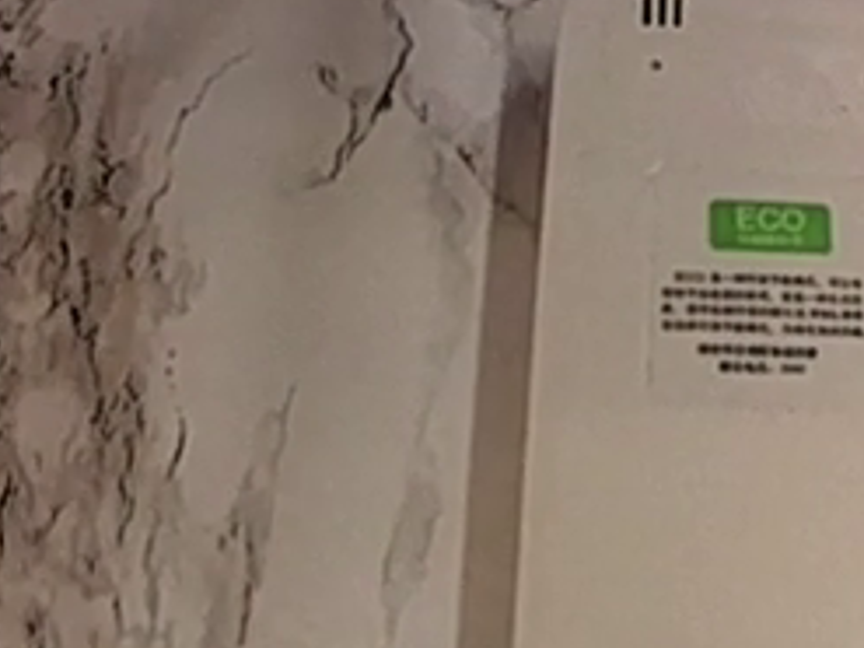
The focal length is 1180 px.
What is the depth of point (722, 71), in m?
0.147
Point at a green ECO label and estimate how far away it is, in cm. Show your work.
Position in the image: (746, 229)
Opposite edges: (711, 227), (830, 227)
Size in the image = 830 − 711 = 119 px
Actual size ≈ 1.5 cm
Depth = focal length × actual size / size in the image = 1180 × 1.5 / 119 = 14.9 cm
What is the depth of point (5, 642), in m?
0.143
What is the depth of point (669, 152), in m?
0.143
